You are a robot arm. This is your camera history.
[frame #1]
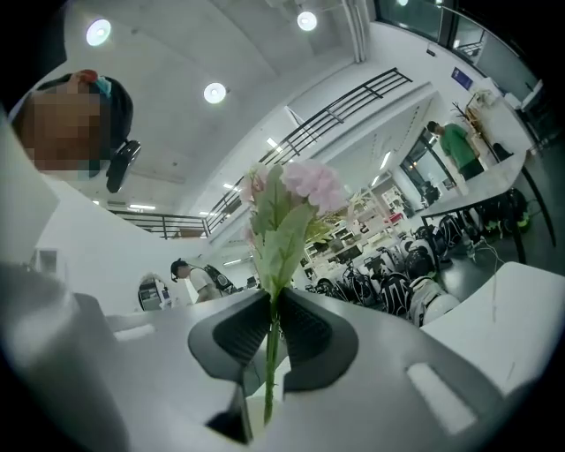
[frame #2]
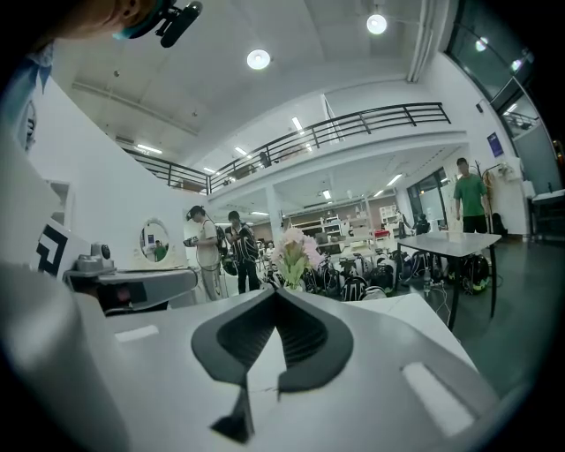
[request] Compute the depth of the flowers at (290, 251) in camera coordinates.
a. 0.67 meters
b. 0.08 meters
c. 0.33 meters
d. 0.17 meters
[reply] c
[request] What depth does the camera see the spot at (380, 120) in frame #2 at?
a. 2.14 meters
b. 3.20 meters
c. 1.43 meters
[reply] a
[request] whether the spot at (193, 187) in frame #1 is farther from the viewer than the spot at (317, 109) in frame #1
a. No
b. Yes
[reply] b
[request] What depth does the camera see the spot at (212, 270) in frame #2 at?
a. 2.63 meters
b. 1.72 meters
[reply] b
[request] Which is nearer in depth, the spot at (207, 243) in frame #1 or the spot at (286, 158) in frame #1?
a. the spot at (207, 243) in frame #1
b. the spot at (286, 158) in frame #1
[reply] b
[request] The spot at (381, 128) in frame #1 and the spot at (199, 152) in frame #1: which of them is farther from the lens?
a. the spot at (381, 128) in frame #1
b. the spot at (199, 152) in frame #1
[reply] b
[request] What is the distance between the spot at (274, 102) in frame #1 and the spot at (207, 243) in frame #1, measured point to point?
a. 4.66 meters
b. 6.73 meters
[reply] a
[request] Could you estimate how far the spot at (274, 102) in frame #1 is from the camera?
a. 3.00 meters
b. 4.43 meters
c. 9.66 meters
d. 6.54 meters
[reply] a
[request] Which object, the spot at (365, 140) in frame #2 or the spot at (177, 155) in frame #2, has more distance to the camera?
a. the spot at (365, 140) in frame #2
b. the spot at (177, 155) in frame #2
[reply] b
